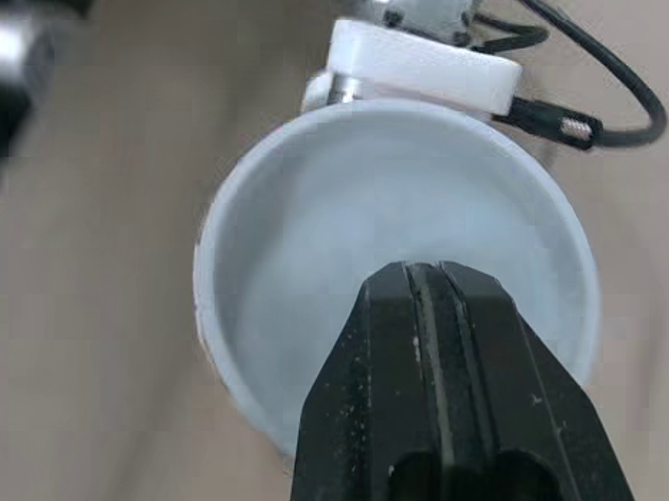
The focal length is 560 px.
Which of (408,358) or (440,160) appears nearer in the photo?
(408,358)

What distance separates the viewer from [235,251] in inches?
3.70

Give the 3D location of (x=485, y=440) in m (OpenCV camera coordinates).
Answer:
(0.016, 0.020, 0.059)

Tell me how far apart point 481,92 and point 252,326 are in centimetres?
8.2

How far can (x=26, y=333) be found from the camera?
0.715 ft

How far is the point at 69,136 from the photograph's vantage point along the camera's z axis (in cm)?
24.4

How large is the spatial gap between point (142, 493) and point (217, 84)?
17.0cm

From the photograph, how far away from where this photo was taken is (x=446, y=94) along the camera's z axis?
134 millimetres

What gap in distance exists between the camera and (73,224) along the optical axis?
23.2cm

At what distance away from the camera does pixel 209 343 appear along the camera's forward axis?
8.5 centimetres

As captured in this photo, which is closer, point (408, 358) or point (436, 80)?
point (408, 358)

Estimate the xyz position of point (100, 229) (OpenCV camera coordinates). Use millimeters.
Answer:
(-94, -9, 233)

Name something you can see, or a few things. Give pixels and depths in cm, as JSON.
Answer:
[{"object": "pale grey-white recessed lid", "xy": [333, 241], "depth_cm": 10.5}]

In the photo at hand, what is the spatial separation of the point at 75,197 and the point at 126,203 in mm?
20

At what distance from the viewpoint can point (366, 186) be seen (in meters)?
0.104

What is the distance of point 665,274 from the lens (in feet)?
0.840

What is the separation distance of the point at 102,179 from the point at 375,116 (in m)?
0.178

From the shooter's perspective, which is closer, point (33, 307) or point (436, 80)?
point (436, 80)
